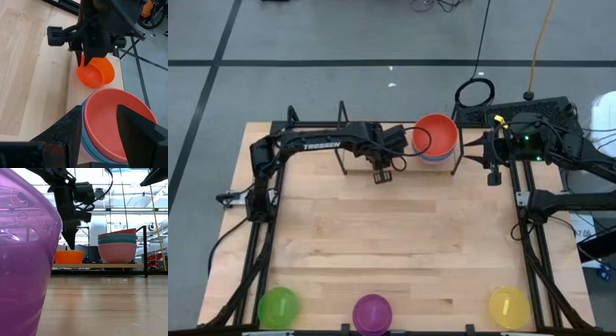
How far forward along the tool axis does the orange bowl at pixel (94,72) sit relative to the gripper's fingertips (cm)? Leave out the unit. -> 37.5
